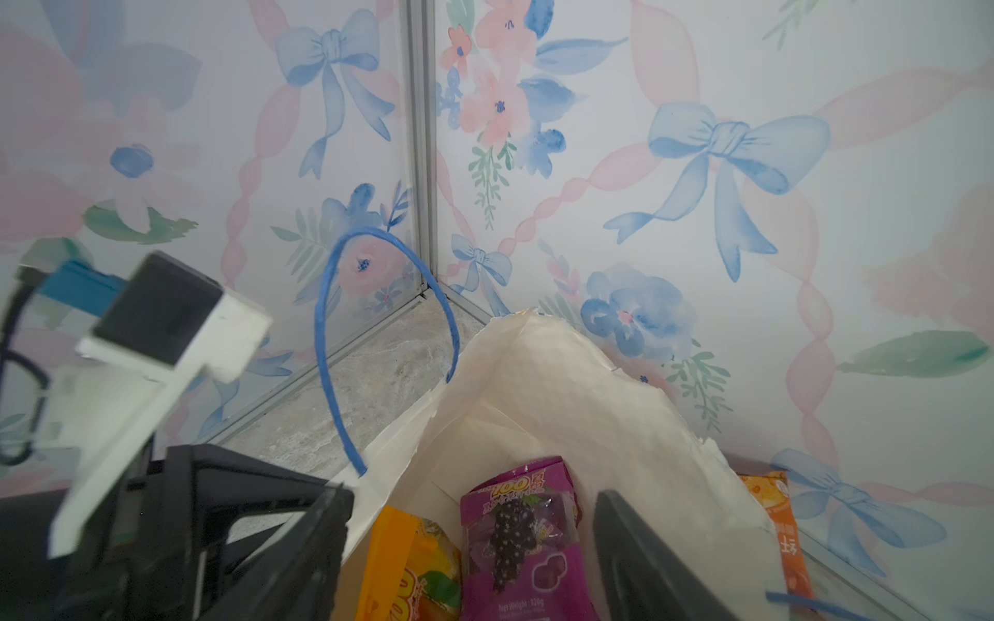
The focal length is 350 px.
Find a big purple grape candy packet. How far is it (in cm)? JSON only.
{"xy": [522, 559], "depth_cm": 32.8}
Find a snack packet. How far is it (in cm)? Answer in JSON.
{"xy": [412, 580], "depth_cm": 30.4}
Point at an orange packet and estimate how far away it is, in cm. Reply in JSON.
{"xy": [768, 488], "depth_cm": 42.4}
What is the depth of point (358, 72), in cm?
46.6
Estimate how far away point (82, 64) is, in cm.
27.9
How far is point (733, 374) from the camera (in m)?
0.44
